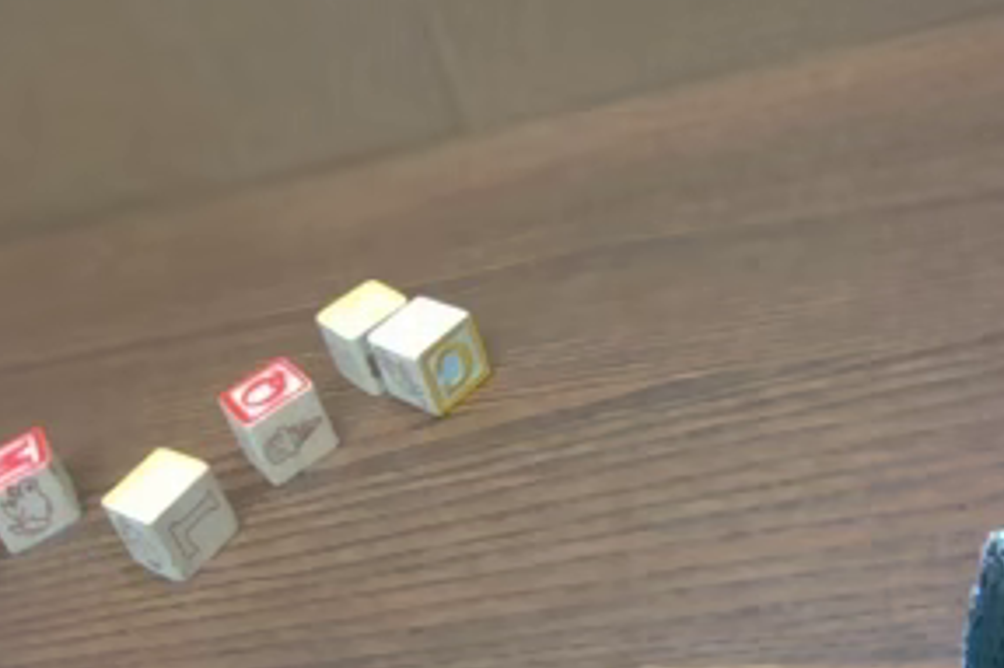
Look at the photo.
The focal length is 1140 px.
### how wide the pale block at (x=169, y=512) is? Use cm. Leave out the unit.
4.0

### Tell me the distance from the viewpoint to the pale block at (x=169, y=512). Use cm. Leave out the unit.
38.9

